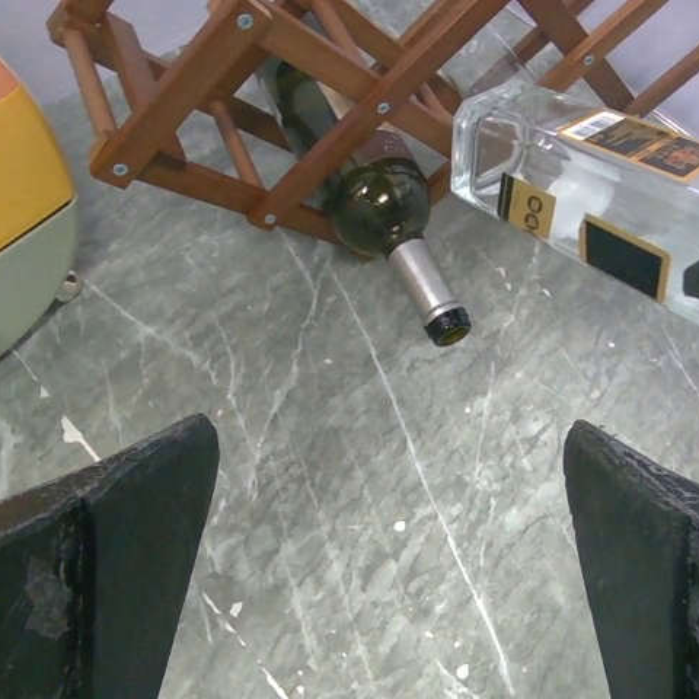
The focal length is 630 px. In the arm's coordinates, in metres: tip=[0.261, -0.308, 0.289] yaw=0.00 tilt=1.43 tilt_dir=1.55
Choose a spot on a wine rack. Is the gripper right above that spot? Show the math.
Wine rack: at (191, 85)
Spot straight below the gripper: (345, 610)
Error right in the picture ≈ -0.097 m
Error up in the picture ≈ 0.210 m
Picture right, in the arm's axes = (cos(yaw), sin(yaw)) = (cos(0.00), sin(0.00)) = (1.000, 0.000)
Picture up, in the arm's axes = (-sin(yaw), cos(yaw)) = (0.000, 1.000)
Move = error right · picture right + error up · picture up = -0.097 · (1.000, 0.000) + 0.210 · (0.000, 1.000) = (-0.097, 0.210) m
New position = tip + move = (0.261, -0.308) + (-0.097, 0.210) = (0.164, -0.098) m
Distance to move = √((-0.097)² + 0.210²) = 0.231 m
Lined up (within 0.02 m)? 0.231 ≥ 0.02, so no
